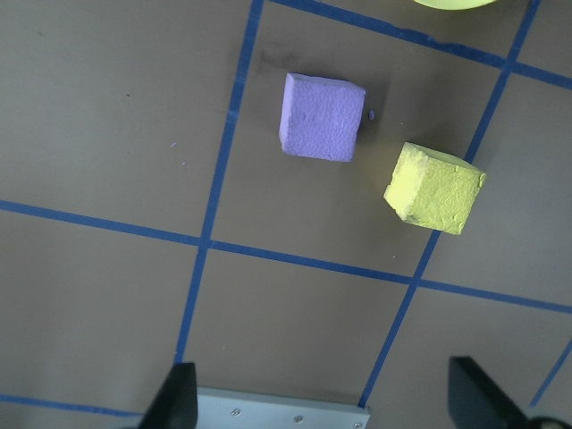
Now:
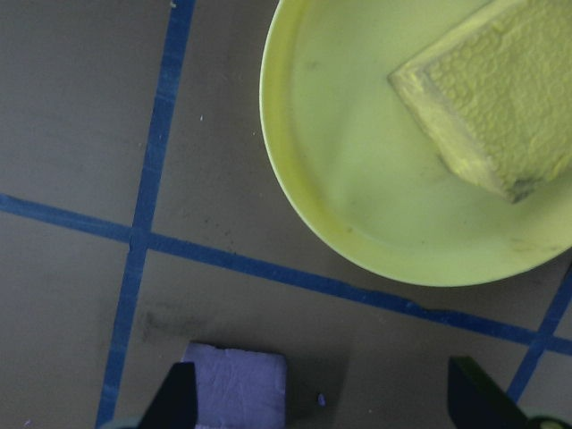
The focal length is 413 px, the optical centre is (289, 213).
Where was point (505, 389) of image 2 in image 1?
[486, 103]
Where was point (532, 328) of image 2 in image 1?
[503, 56]
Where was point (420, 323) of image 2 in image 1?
[435, 53]
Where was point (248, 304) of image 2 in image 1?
[327, 41]
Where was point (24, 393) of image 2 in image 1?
[173, 120]
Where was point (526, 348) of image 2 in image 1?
[499, 71]
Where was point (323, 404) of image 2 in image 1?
[372, 118]
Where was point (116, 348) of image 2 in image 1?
[239, 79]
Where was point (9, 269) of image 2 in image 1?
[168, 18]
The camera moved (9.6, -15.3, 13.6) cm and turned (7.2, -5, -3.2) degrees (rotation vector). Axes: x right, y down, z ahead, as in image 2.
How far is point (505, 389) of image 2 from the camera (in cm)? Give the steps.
In image 1: (486, 103)
Lens distortion: small
With the camera's turn undone = (486, 103) rotated by (-7.2, 5, 3.2) degrees = (531, 166)
Parallax in y = 166 - 389 = -223 px
Pixels from centre = 166 - 213 = -47 px
Depth = (focal length · move down - pixels from centre · move ahead) / parallax = (413 · (-15.3) - (-47) · 13.6) / (-223) = (-6318.9 - (-639.2)) / (-223) = -5679.7 / (-223) = 25.5 cm
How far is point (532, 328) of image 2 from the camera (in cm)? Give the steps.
In image 1: (503, 56)
Lens distortion: small
With the camera's turn undone = (503, 56) rotated by (-7.2, 5, 3.2) degrees = (549, 120)
Parallax in y = 120 - 328 = -208 px
Pixels from centre = 120 - 213 = -93 px
Depth = (focal length · move down - pixels from centre · move ahead) / parallax = (413 · (-15.3) - (-93) · 13.6) / (-208) = (-6318.9 - (-1264.8)) / (-208) = -5054.1 / (-208) = 24.3 cm
